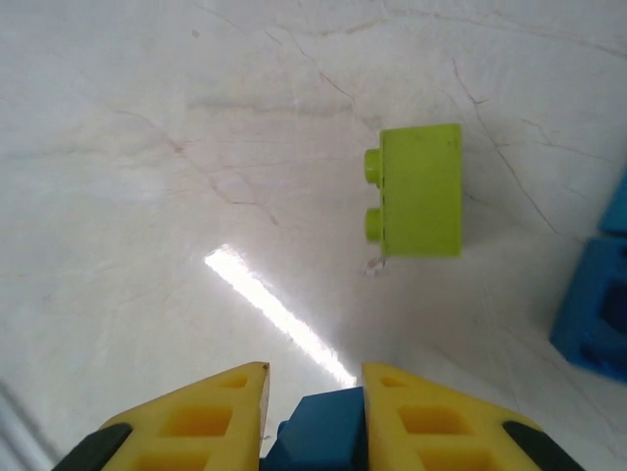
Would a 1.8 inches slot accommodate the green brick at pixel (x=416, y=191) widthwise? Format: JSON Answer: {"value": true}
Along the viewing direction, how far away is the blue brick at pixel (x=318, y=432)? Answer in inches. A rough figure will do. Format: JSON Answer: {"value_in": 3}
